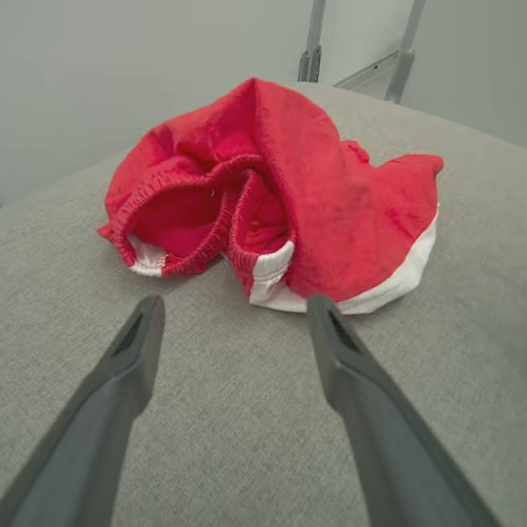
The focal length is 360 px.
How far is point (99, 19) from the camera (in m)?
0.560
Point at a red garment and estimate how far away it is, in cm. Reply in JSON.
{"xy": [288, 198], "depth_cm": 18.9}
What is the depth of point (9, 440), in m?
0.168
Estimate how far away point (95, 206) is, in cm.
30.3
